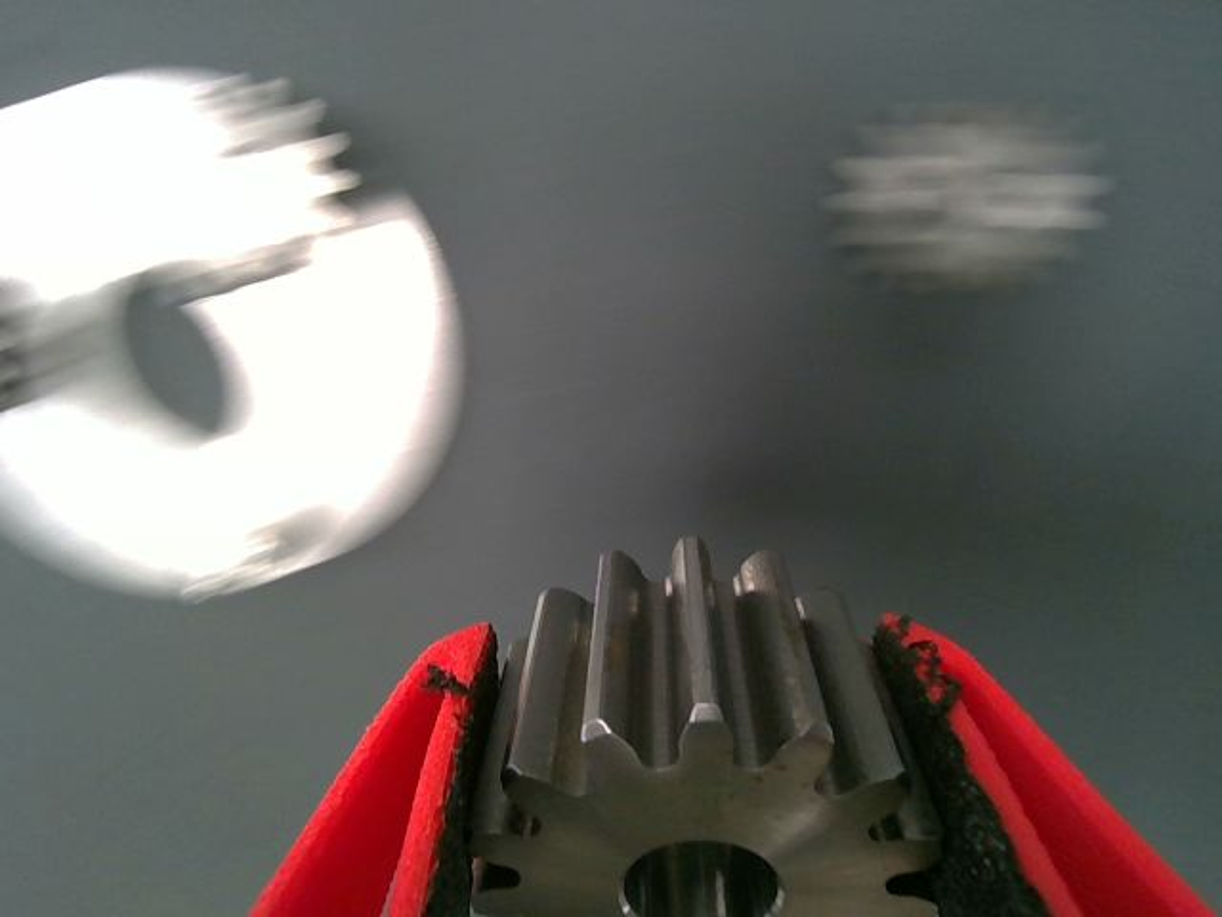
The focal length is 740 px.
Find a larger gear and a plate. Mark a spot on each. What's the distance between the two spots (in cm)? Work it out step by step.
Larger gear: at (688, 755), depth ≈ 6.9 cm
Plate: at (365, 365), depth ≈ 19.7 cm
Difference across the image ≈ 9.1 cm
Depth difference = 19.7 - 6.9 = 12.8 cm
Total distance = √(difference across the image² + depth difference²) = √(9.1² + 12.8²) = 15.7 cm
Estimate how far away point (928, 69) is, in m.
0.175
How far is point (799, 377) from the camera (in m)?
0.202
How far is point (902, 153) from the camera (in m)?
0.182
